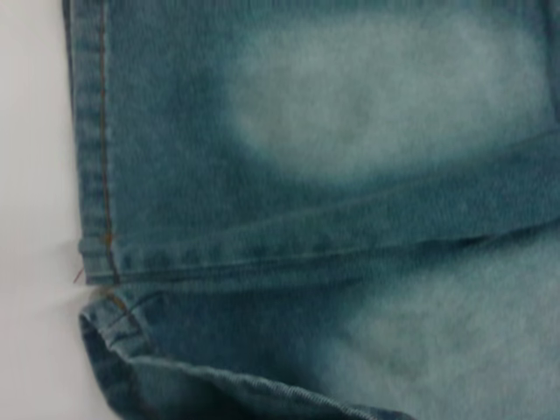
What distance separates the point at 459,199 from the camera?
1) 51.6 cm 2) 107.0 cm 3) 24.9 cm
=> 3
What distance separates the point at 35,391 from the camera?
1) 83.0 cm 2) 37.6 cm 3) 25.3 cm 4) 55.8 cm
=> 3
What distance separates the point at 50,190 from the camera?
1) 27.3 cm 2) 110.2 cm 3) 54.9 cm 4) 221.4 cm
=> 1
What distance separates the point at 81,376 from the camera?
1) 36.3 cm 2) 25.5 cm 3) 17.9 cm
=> 2
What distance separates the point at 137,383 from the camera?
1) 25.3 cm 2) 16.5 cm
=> 1
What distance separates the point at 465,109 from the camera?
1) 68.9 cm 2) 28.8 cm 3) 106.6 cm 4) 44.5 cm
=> 2
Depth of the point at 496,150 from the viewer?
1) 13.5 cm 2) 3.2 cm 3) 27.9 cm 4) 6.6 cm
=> 3
